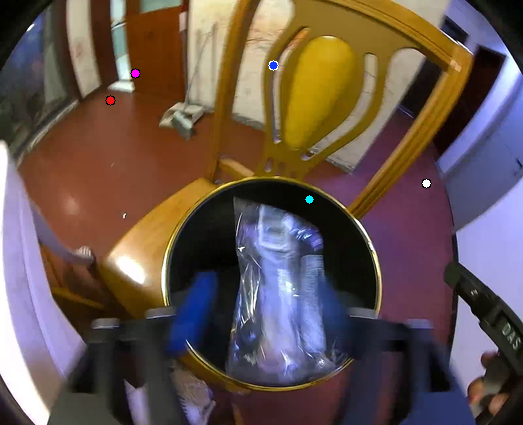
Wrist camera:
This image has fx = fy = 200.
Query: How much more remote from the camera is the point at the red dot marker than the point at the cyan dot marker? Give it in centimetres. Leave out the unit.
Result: 112
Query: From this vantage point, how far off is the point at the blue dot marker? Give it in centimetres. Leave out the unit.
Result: 28
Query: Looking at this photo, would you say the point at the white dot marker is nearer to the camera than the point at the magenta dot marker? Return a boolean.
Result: False
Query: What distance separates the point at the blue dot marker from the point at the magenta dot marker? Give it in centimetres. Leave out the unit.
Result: 189
